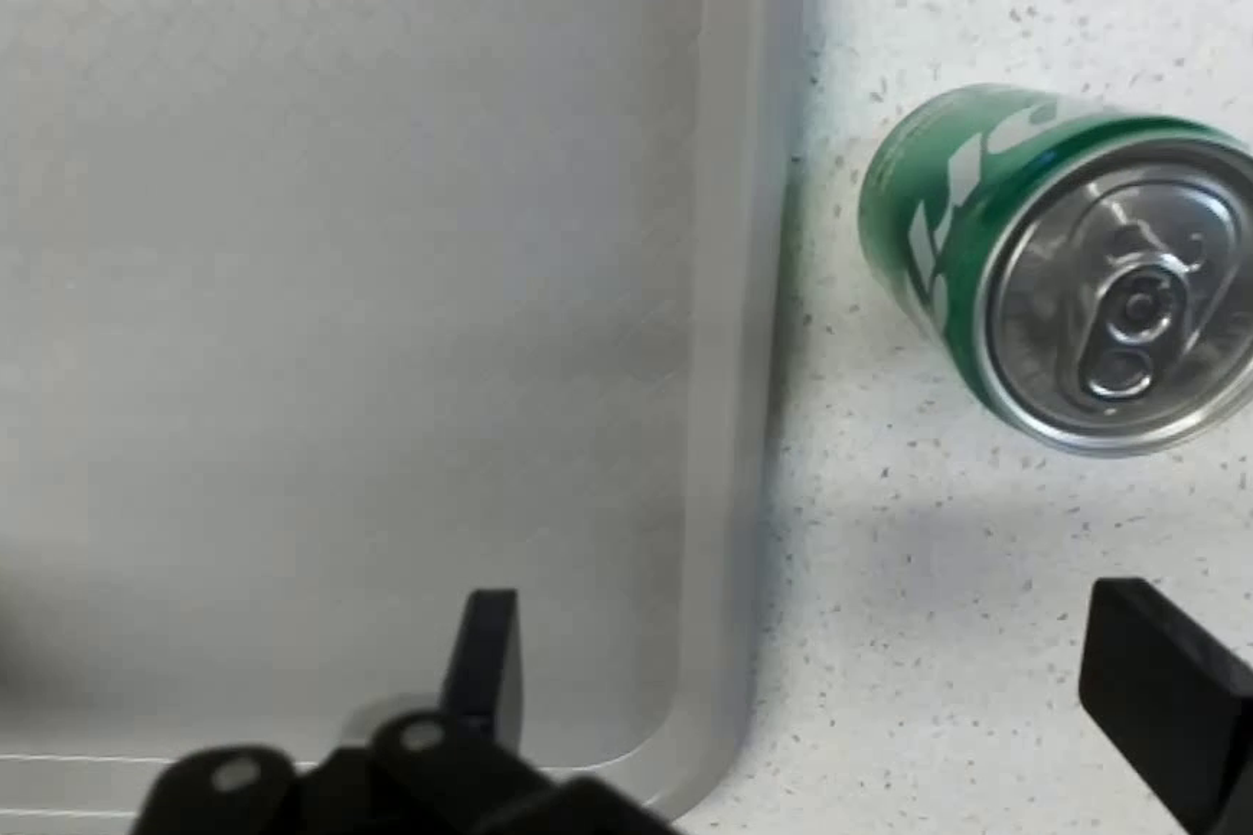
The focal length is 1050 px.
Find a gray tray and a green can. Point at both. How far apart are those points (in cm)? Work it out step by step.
Gray tray: at (253, 293), depth ~ 28.2 cm
Green can: at (1079, 228), depth ~ 17.1 cm
Gap across the image ~ 17.2 cm
Depth gap = 28.2 - 17.1 = 11.1 cm
Total distance = sqrt(gap across the image**2 + depth gap**2) = sqrt(17.2**2 + 11.1**2) = 20.5 cm
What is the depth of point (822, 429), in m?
0.296
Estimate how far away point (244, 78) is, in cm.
26.0
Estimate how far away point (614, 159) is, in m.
0.265
